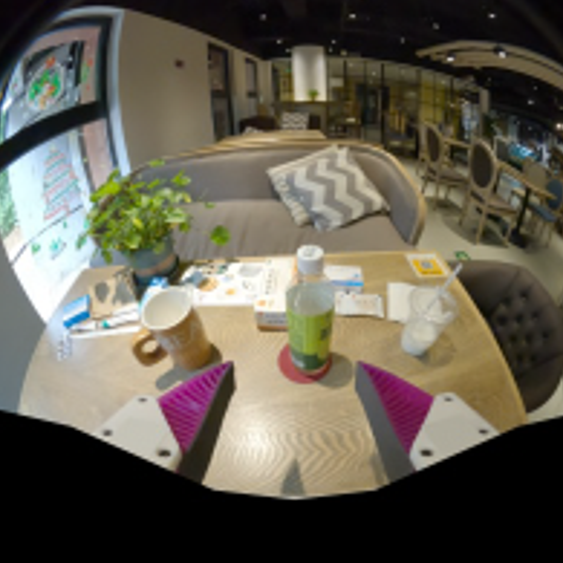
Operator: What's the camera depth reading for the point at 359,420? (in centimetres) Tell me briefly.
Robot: 32.1 centimetres, roughly.
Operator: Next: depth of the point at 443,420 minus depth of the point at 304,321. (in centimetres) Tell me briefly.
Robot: Around -23.2 centimetres, I think.
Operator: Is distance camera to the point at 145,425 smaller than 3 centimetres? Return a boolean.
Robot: False
